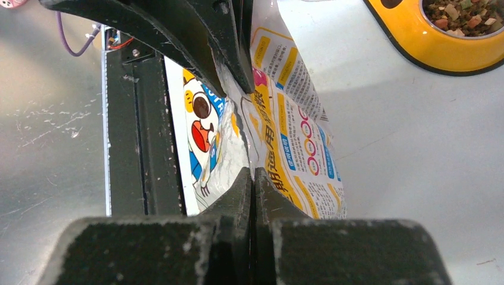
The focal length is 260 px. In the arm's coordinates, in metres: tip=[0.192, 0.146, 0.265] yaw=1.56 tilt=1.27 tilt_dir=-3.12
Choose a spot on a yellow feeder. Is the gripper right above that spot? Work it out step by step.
Yellow feeder: at (450, 54)
Going straight down, the gripper lands at: (276, 217)
Offset right in the image ≈ 0.294 m
Offset up in the image ≈ 0.244 m
Image right, in the arm's axes = (cos(yaw), sin(yaw)) = (cos(1.56), sin(1.56)) = (0.011, 1.000)
Image up, in the arm's axes = (-sin(yaw), cos(yaw)) = (-1.000, 0.011)
Move = offset right × image right + offset up × image up = 0.294 × (0.011, 1.000) + 0.244 × (-1.000, 0.011) = (-0.241, 0.297) m
Target = tip + move = (0.192, 0.146) + (-0.241, 0.297) = (-0.049, 0.443) m
Length of the move = √((-0.241)² + 0.297²) = 0.382 m
Lined up (within 0.02 m)? 0.382 ≥ 0.02, so no
